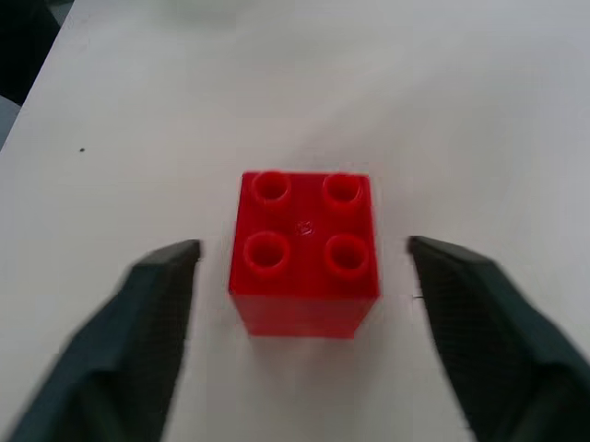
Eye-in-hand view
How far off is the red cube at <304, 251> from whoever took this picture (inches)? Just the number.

3.7

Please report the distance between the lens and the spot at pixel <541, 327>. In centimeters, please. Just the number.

6.1

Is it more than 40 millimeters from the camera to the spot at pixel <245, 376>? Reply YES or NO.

YES.

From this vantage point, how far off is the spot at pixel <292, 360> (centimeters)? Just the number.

11.2

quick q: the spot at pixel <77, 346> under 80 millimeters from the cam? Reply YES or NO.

YES.

